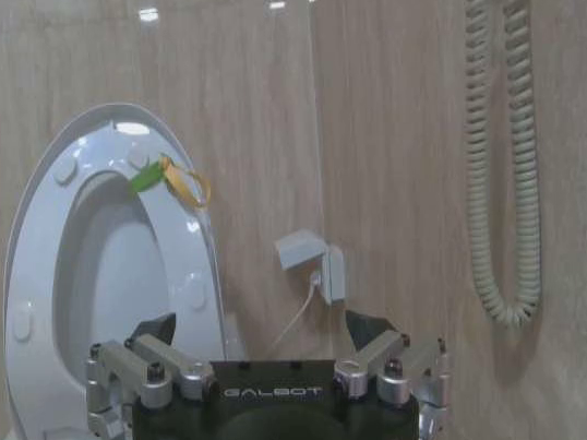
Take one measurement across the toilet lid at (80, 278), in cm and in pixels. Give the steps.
Real span: about 36.5 cm
Endpoints: (6, 287), (215, 263)
Apparent span = sqrt((215 - 6)^2 + (287 - 263)^2) = 210 px
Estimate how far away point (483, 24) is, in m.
0.32
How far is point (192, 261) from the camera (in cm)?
61.4
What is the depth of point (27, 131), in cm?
91.8
